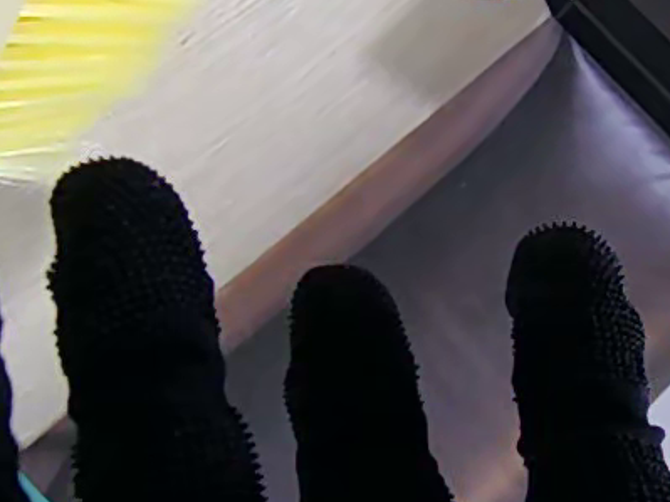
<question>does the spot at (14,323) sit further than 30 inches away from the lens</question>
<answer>No.</answer>
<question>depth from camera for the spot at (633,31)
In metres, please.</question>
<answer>Close to 0.396 metres.</answer>
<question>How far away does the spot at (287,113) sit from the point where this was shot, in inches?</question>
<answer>15.5 inches, roughly.</answer>
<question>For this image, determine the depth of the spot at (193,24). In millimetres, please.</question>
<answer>276 millimetres, roughly.</answer>
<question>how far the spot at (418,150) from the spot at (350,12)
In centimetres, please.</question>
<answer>Somewhere around 20.8 centimetres.</answer>
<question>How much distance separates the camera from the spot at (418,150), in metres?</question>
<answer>It's roughly 0.558 metres from the lens.</answer>
